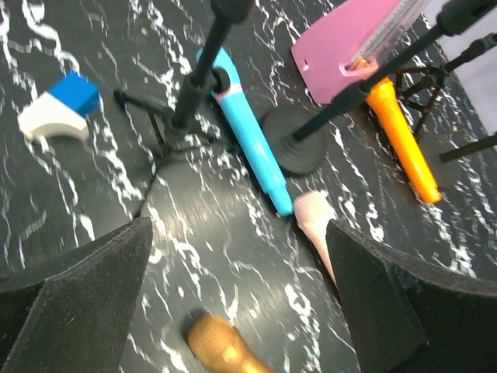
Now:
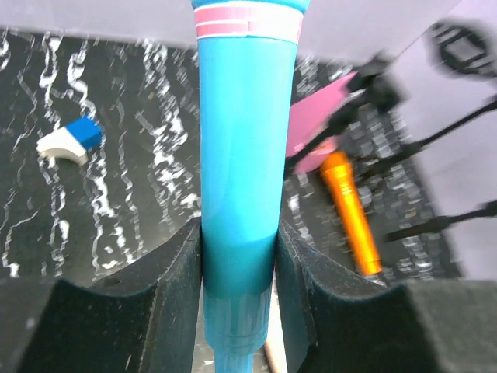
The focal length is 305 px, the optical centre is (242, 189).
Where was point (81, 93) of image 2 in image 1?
[53, 41]
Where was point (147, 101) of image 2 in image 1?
[141, 38]
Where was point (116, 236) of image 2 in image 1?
[154, 221]
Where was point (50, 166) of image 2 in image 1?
[44, 150]
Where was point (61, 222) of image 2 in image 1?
[81, 218]
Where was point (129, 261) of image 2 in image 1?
[177, 247]
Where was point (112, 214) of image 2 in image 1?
[140, 195]
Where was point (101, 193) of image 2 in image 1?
[119, 171]
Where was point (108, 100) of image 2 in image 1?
[90, 46]
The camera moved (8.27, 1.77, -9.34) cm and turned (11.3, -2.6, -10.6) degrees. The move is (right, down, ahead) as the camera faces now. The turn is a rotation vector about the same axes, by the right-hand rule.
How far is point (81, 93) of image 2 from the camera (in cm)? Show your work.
Match in image 1: (53, 41)
Lens distortion: small
With the camera's turn undone = (53, 41) rotated by (-11.3, 2.6, 10.6) degrees = (107, 85)
Shift in x = 107 − 81 = 26 px
Pixels from centre = 107 − 242 = -135 px
Depth = (focal length × move right − pixels from centre × move ahead) ÷ shift = (305 × 8.27 − (-135) × (-9.34)) ÷ 26 = (2522.35 − 1260.9) ÷ 26 = 1261.45 ÷ 26 = 48.5 cm
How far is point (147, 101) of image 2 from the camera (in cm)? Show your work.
Match in image 1: (141, 38)
Lens distortion: small
With the camera's turn undone = (141, 38) rotated by (-11.3, 2.6, 10.6) degrees = (185, 95)
Shift in x = 185 − 147 = 38 px
Pixels from centre = 185 − 242 = -57 px
Depth = (focal length × move right − pixels from centre × move ahead) ÷ shift = (305 × 8.27 − (-57) × (-9.34)) ÷ 38 = (2522.35 − 532.38) ÷ 38 = 1989.97 ÷ 38 = 52.4 cm
